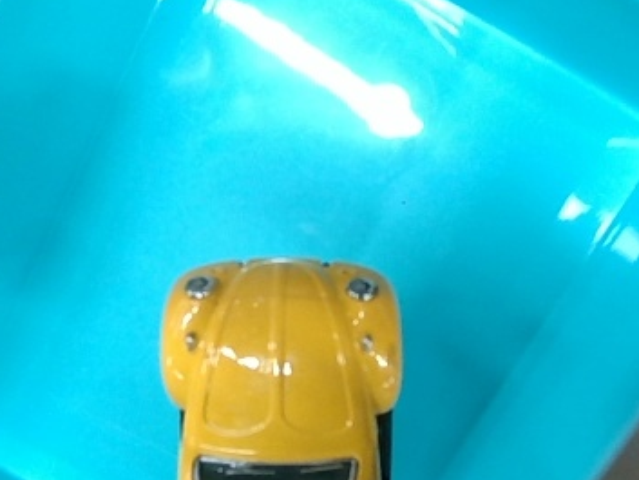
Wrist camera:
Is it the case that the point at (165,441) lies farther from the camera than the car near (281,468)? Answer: Yes.
